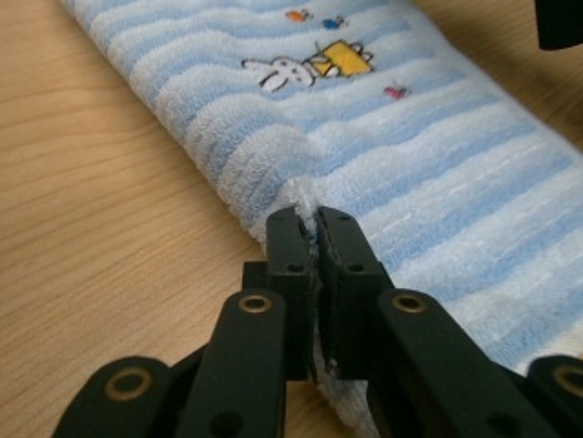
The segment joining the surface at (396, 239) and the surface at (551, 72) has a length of 6.8 inches.
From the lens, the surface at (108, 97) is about 6.0 inches away.
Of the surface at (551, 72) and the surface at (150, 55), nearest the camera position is the surface at (150, 55).
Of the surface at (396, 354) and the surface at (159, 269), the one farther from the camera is the surface at (159, 269).
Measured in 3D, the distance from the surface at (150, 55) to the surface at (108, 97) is 1.3 inches.
